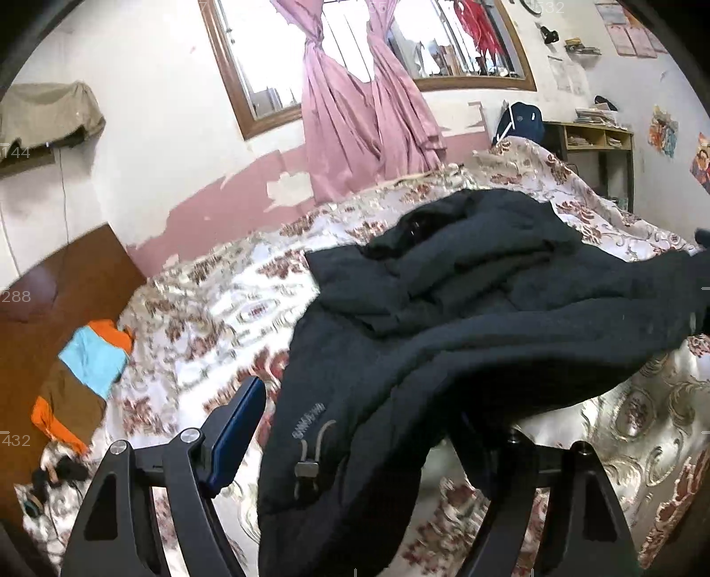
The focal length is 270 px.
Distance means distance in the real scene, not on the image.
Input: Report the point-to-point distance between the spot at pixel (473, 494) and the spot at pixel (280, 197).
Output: Approximately 1.338 meters.
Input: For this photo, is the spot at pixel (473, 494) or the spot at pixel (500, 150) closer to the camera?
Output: The spot at pixel (473, 494).
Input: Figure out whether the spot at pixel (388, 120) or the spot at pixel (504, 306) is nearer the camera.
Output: The spot at pixel (504, 306).
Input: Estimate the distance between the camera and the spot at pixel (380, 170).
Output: Approximately 1.185 meters.
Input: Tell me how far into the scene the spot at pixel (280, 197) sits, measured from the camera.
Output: Approximately 1.237 meters.
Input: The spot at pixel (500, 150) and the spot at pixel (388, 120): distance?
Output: Approximately 0.542 meters.
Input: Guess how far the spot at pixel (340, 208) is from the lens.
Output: Approximately 0.971 meters.
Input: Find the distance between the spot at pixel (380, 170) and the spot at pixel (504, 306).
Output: Approximately 1.105 meters.
